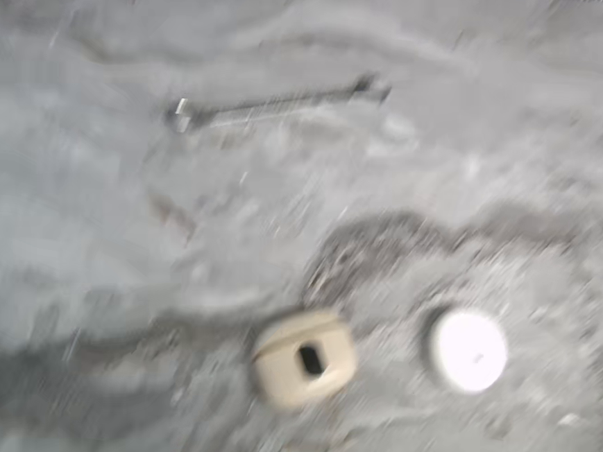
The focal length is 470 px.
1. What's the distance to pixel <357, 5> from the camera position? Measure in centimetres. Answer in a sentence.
The camera sees pixel <357, 5> at a depth of 48.1 centimetres.
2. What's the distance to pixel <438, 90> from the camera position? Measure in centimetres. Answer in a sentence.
The camera sees pixel <438, 90> at a depth of 42.1 centimetres.
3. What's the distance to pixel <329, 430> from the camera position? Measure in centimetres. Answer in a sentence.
The camera sees pixel <329, 430> at a depth of 26.2 centimetres.
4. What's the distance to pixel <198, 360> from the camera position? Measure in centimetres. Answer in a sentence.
The camera sees pixel <198, 360> at a depth of 28.4 centimetres.
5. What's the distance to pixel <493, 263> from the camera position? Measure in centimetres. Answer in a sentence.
The camera sees pixel <493, 263> at a depth of 32.0 centimetres.
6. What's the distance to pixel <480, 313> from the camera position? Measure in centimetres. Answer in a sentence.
The camera sees pixel <480, 313> at a depth of 27.8 centimetres.
